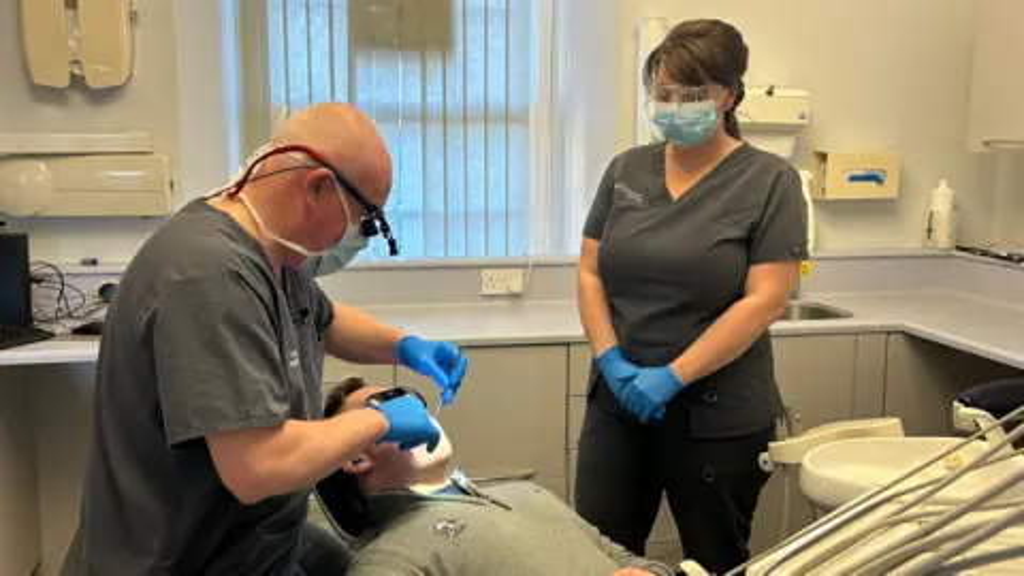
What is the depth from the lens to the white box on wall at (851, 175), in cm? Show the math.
Opposite edges: (812, 174), (900, 175)
Real size parallel to the image plane ≈ 28.5 cm
Size in the image = √((900 - 812)² + (175 - 174)²) = 88 px
Focal length ≈ 1040 px
Distance from the camera = focal length · real size / size in the image = 1040 · 28.5 / 88 = 336.8 cm
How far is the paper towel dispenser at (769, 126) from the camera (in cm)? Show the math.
Opposite edges: (773, 84), (773, 153)
Real size parallel to the image plane ≈ 21.4 cm
Size in the image = 153 - 84 = 69 px
Distance from the camera = focal length · real size / size in the image = 1040 · 21.4 / 69 = 322.6 cm
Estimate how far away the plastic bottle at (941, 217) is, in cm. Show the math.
Opposite edges: (945, 179), (940, 248)
Real size parallel to the image plane ≈ 22.8 cm
Size in the image = √((945 - 940)² + (248 - 179)²) = 69 px
Distance from the camera = focal length · real size / size in the image = 1040 · 22.8 / 69 = 343.7 cm
